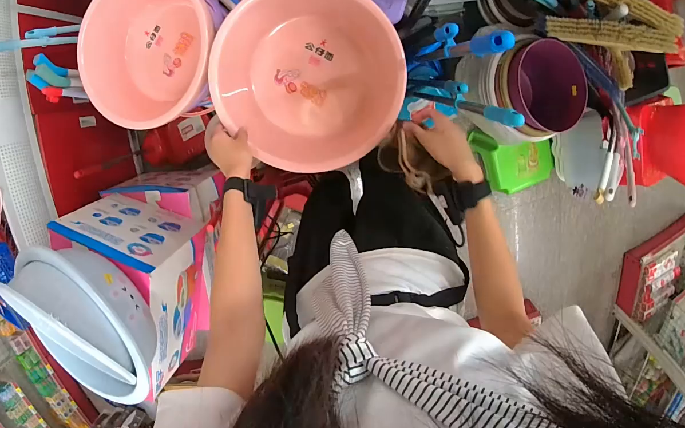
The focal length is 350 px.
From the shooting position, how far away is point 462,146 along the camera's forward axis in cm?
46.4

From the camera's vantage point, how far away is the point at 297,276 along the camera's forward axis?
22.03 inches

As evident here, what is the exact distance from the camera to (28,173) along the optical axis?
2.257 ft

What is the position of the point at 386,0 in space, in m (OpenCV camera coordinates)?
(0.110, -0.433, 0.627)

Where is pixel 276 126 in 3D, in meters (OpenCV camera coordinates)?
(-0.134, -0.181, 0.702)

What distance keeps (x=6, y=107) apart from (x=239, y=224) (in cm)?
84.4

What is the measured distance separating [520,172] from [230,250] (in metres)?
1.08

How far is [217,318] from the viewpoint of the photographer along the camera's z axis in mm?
354

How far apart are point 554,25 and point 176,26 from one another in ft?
2.73

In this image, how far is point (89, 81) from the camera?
581mm

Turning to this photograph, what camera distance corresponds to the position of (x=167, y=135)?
1288 mm

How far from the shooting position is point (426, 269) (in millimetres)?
472

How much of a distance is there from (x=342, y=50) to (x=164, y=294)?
0.65 metres

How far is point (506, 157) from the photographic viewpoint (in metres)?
1.10

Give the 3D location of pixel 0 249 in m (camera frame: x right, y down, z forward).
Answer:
(-0.824, 0.123, 0.552)

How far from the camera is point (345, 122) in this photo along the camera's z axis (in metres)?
0.71

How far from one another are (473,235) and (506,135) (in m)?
0.53
